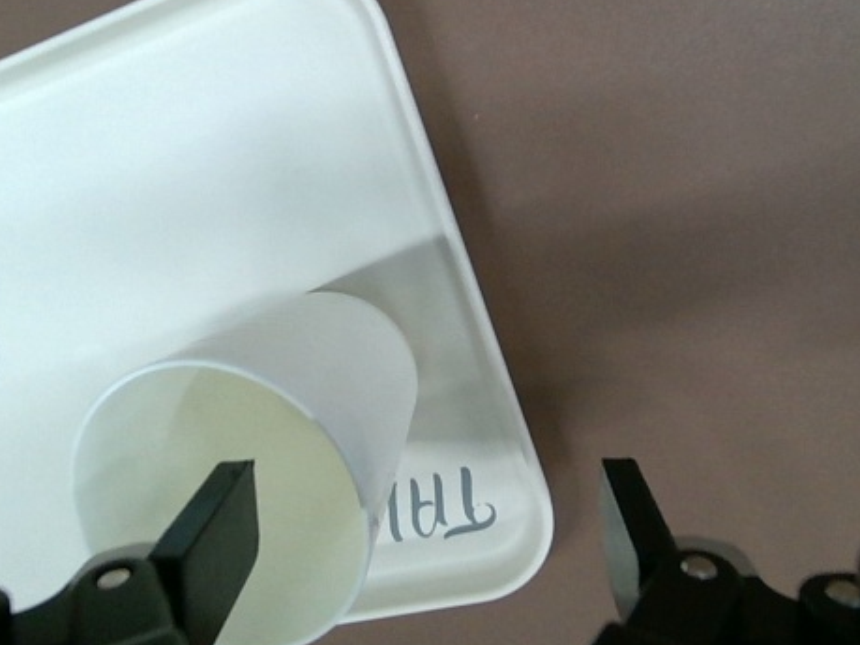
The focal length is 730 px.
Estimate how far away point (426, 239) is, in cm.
22.8
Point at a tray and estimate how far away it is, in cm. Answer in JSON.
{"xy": [210, 154], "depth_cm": 23.5}
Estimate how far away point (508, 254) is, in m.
0.230
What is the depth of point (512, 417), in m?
0.236
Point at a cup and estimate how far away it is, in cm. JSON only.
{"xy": [302, 392], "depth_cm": 16.1}
